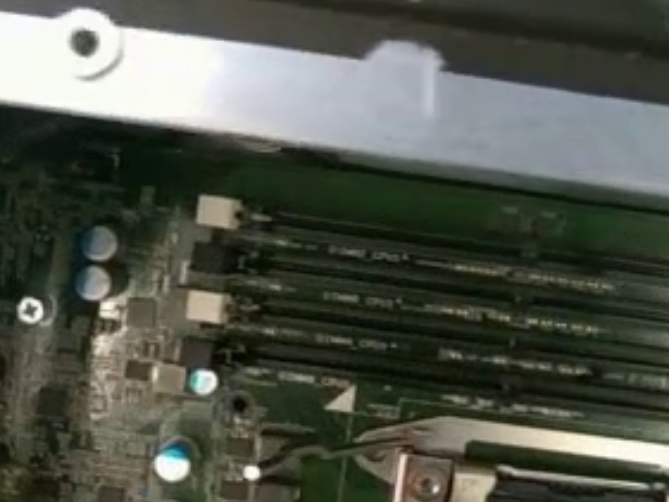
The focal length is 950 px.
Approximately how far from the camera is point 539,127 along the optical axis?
6.8 centimetres

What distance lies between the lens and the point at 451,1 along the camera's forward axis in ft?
0.219

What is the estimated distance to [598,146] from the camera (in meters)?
0.068

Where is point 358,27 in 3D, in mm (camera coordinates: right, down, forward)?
(2, -16, 68)

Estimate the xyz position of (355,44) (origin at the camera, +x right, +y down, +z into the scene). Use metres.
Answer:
(0.002, -0.015, 0.068)

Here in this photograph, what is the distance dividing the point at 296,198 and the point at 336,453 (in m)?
0.059

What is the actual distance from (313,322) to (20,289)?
0.067m

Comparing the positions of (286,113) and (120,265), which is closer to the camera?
(286,113)

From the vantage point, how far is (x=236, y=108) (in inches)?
2.69

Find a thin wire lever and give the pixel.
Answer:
[322, 448]

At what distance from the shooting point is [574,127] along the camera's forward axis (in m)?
0.068

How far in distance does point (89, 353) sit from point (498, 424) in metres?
0.095

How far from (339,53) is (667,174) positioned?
2.5 cm

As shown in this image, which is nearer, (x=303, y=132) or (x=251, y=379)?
(x=303, y=132)

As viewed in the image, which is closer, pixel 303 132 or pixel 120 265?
pixel 303 132

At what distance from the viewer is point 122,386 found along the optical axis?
0.219 meters

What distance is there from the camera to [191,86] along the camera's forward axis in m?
0.068

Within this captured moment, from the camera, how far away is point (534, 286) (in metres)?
0.215
